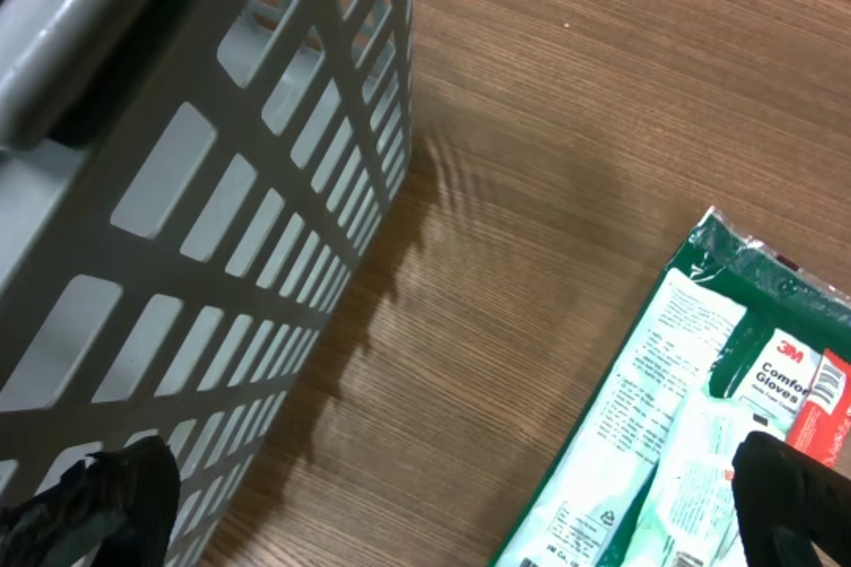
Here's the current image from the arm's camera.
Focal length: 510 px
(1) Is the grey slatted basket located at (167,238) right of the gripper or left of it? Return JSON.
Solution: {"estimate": "left"}
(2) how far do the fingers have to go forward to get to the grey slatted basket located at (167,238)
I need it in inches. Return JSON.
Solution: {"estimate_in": 1.8}
